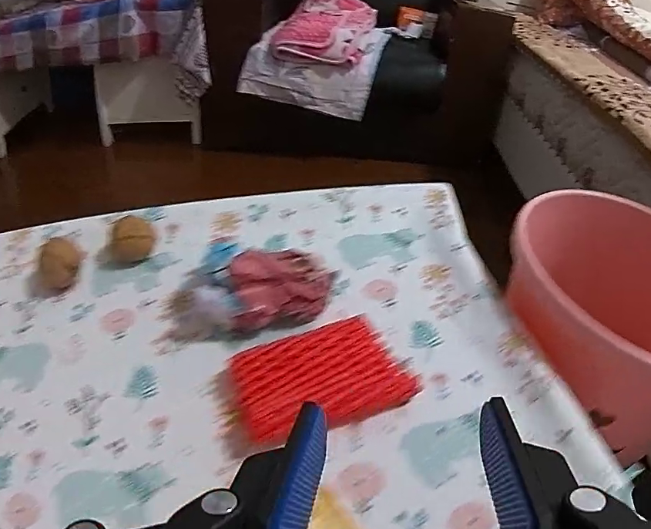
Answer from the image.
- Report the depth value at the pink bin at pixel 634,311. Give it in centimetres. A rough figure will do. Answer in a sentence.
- The pink bin at pixel 634,311 is at a depth of 40 centimetres.
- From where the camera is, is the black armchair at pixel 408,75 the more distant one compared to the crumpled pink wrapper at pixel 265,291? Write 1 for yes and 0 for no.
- 1
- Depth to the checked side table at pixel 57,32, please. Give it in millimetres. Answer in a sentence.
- The checked side table at pixel 57,32 appears at a camera distance of 1241 millimetres.
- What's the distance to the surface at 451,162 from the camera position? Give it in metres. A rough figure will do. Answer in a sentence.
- The surface at 451,162 has a depth from the camera of 1.46 metres.
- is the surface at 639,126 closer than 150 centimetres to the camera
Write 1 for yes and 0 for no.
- 1
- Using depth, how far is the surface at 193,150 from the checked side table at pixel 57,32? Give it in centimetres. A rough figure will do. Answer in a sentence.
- The 3D distance between the surface at 193,150 and the checked side table at pixel 57,32 comes to 66 centimetres.
